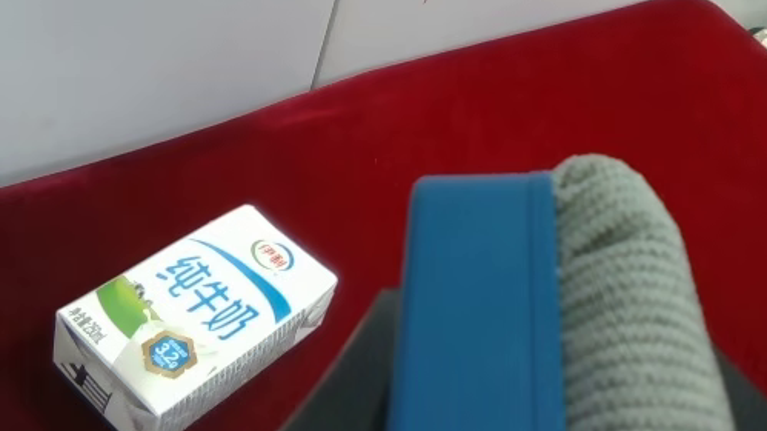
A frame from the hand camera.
Input: If the image were mirrored left to right before planning, on which side, left or right, would the white printed milk carton located at <156, 345> appear?
Output: Right
Input: Which side of the image centre has room free of the white printed milk carton located at <156, 345>, left or right?
Output: Right
